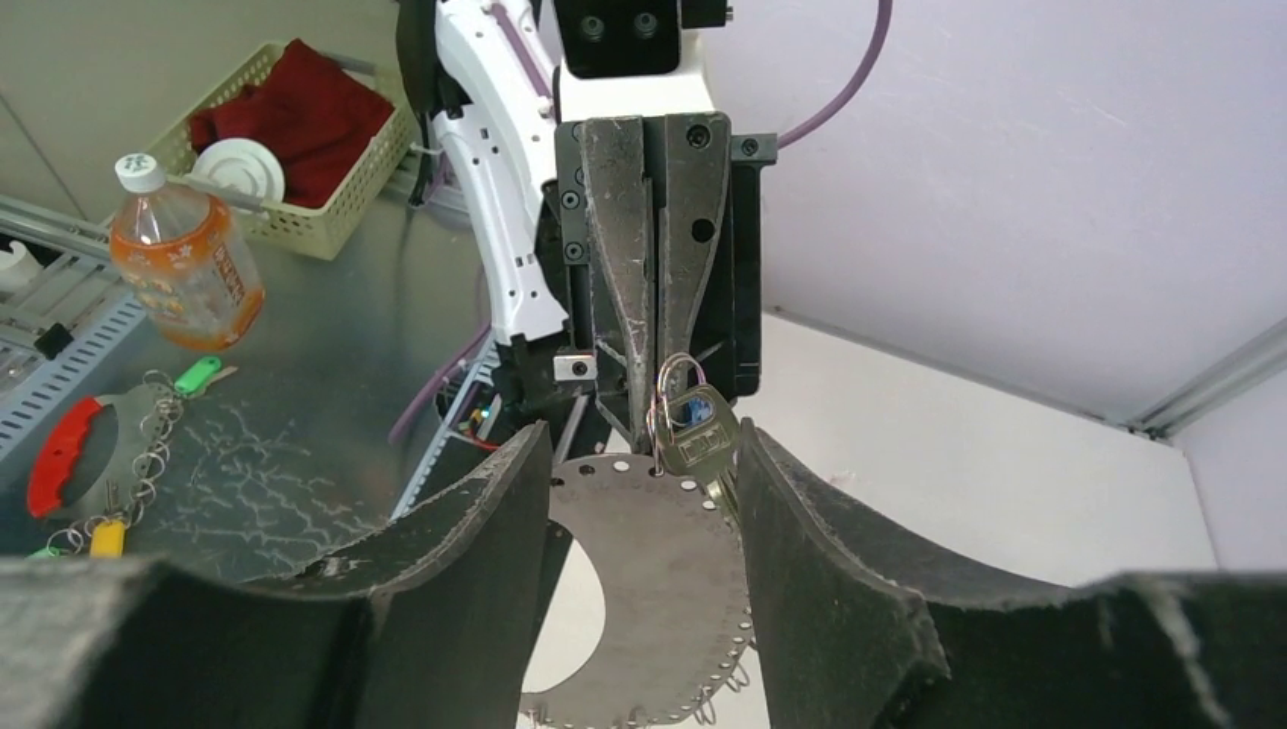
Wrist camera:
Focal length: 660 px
If the image were mistakenly rotated a full 360 degrees, which side of centre would the orange drink bottle located at column 182, row 263 land on, left or right?
Options: right | left

left

In 'the orange drink bottle located at column 182, row 263 is ___ the camera than the silver key located at column 697, row 441', which phrase, farther from or closer to, would make the sentence right?
Options: farther from | closer to

farther from

If the robot pushed the silver key located at column 697, row 441 sideways toward the orange drink bottle located at column 182, row 263, would it push to the right or left, as seen by the camera?
Options: left | right

left

A hand reaching in from which edge of the photo is more likely to knock the basket located at column 310, row 149, right or left?
Options: right | left

left

